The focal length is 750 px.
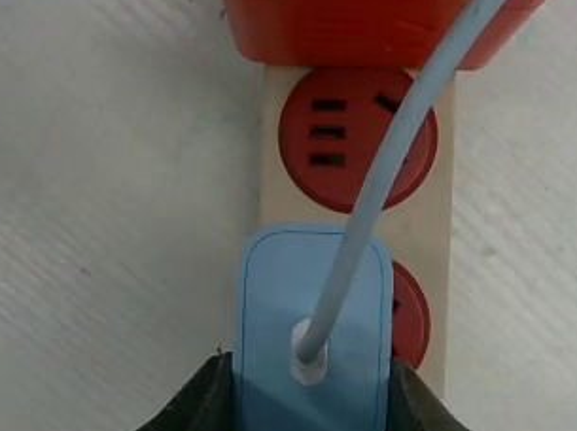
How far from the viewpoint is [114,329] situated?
7.89 inches

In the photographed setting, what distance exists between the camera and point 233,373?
0.437 ft

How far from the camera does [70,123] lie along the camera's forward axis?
20.5cm

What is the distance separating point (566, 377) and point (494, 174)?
60 mm

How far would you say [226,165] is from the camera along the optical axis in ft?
0.670

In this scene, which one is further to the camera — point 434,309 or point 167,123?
point 167,123

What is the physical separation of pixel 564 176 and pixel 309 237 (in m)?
0.104

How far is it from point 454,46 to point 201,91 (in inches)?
4.25

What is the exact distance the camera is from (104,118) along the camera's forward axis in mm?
205

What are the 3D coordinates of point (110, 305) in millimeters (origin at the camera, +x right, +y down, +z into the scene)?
(-48, 24, 201)

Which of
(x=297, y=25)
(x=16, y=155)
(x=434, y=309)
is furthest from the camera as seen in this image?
(x=16, y=155)

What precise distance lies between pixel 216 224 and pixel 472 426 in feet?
0.293

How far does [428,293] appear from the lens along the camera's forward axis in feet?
0.600

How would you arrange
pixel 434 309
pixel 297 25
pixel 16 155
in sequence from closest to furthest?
pixel 297 25 < pixel 434 309 < pixel 16 155

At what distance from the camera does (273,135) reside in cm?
17.5

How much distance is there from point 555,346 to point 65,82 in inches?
5.97

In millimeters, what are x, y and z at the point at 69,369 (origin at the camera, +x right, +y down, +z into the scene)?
(-59, 42, 199)

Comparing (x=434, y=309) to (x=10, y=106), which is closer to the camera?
(x=434, y=309)

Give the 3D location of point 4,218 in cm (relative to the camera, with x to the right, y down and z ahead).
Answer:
(-7.6, 0.1, 20.3)

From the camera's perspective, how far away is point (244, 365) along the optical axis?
0.132 metres

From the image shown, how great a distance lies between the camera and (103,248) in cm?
20.2

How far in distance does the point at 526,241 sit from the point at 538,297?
0.053 ft
